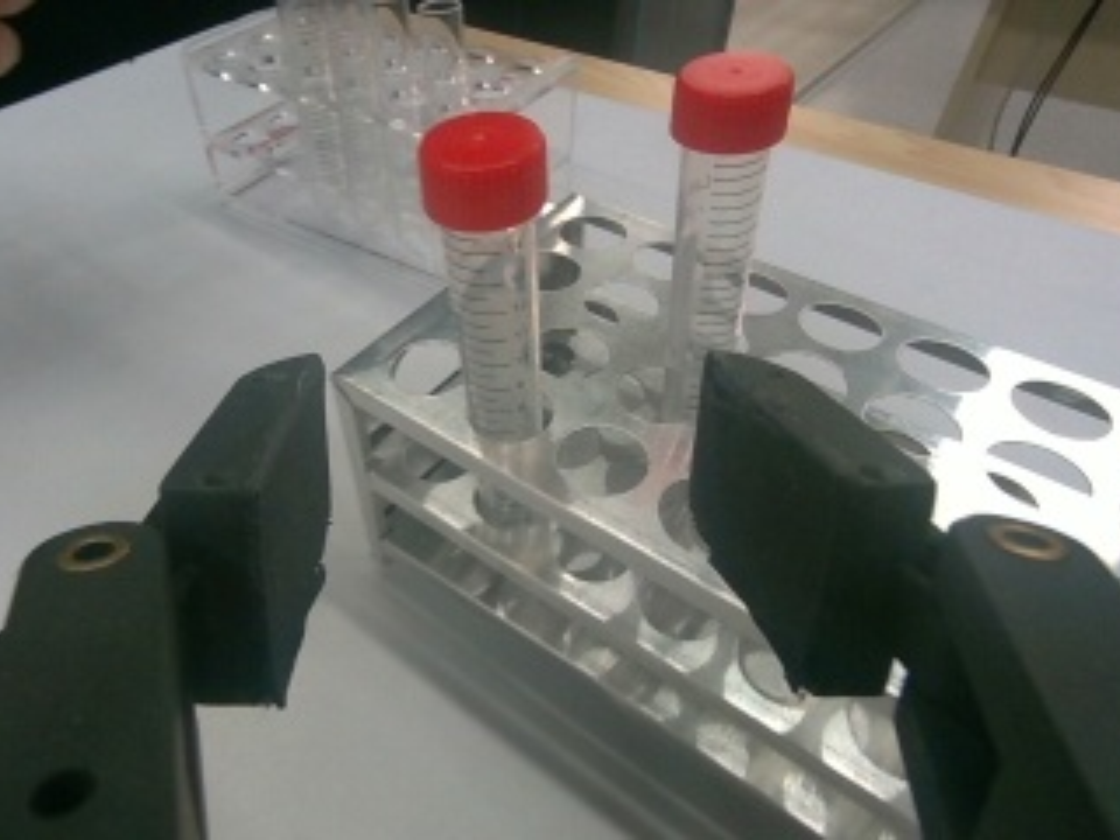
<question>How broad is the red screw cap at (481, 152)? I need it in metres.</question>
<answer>Roughly 0.020 m.</answer>
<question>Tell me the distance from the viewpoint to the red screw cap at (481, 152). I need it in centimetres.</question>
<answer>The red screw cap at (481, 152) sits about 11.9 cm away.</answer>
